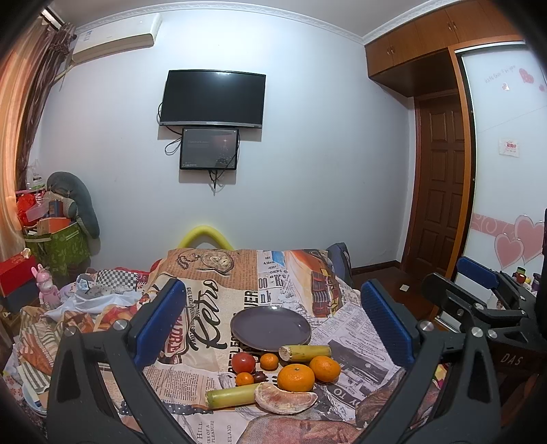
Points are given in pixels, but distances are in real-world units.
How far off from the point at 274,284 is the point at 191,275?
27.8 centimetres

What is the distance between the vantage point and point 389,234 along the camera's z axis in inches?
82.22

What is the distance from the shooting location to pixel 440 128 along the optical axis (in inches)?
58.94

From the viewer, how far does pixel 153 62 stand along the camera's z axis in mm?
1074

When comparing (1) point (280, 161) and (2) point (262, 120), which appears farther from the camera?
(1) point (280, 161)

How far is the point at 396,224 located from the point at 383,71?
1.63 meters

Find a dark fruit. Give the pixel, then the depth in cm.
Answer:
[260,376], 31.3 cm

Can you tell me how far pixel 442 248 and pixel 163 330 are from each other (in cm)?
232.0

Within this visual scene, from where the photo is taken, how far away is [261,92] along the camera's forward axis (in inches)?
52.37

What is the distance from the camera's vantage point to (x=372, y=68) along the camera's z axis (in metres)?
1.52

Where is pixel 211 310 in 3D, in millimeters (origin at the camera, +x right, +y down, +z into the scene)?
(-168, 243, 513)

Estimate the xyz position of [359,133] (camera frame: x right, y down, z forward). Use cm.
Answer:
(78.7, -79.8, 171.0)

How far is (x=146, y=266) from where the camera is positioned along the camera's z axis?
4.579 feet

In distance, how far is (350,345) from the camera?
0.42 m

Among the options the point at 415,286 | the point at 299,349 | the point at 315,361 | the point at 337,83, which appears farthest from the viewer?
the point at 415,286

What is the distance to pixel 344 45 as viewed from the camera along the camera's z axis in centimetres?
145.9

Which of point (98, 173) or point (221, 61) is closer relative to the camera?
point (98, 173)

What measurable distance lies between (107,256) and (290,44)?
232.7 centimetres
